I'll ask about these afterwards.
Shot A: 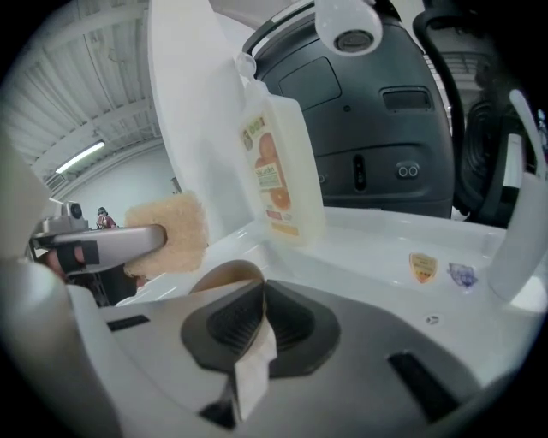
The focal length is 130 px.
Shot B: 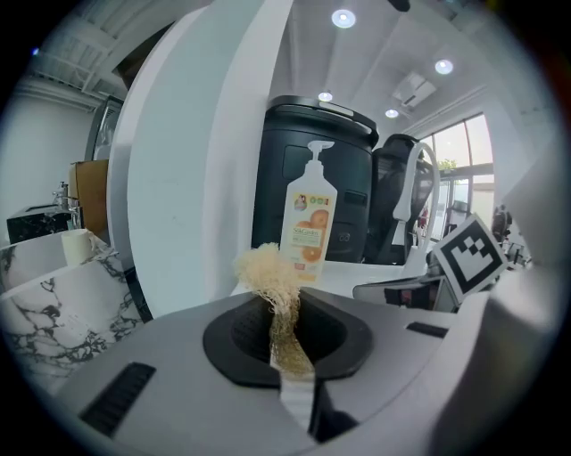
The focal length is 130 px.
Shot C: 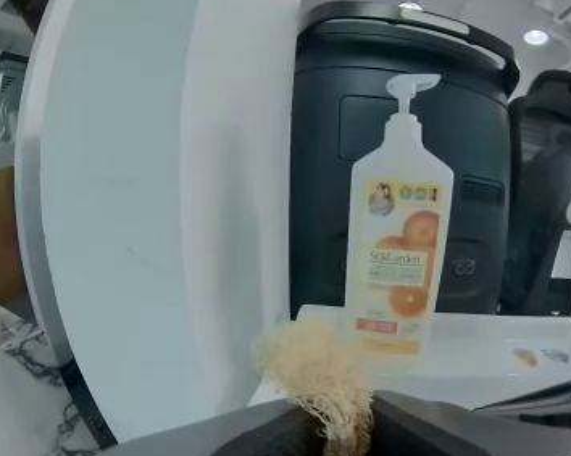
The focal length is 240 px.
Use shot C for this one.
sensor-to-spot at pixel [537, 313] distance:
458 millimeters
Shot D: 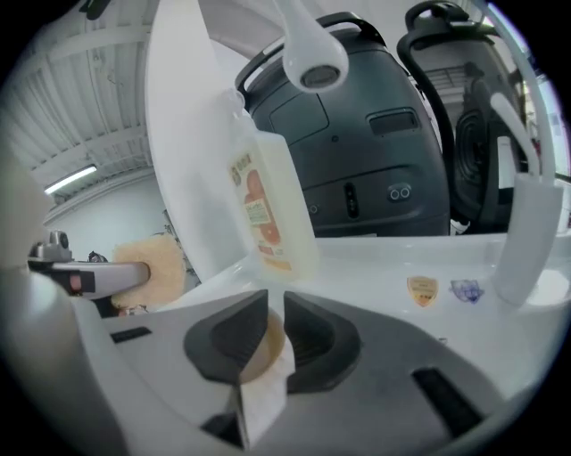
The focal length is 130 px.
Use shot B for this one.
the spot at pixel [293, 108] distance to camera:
388 millimeters
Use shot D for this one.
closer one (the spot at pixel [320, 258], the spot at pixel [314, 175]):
the spot at pixel [320, 258]
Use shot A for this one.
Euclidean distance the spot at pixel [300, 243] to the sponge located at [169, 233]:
177 millimeters
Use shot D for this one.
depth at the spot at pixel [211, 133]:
280 millimeters
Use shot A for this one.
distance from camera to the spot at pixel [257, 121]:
143 millimeters
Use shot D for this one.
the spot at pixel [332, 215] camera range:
350 millimeters
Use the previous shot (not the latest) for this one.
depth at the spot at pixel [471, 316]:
264 millimeters
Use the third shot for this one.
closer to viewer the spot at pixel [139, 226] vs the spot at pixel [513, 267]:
the spot at pixel [139, 226]
